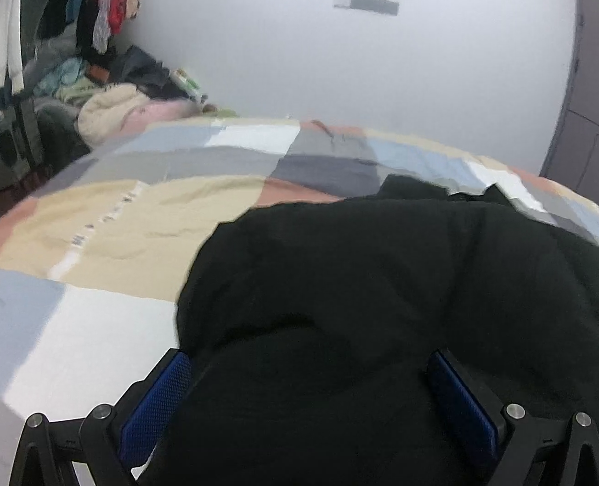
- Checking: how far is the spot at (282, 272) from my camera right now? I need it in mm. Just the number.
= 112
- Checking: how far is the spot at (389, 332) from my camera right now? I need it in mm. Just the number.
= 100
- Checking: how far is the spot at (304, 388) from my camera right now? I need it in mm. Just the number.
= 89
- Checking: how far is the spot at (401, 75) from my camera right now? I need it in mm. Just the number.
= 1302
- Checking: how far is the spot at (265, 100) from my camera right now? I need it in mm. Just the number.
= 1503
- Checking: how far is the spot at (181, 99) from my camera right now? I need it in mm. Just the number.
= 1328
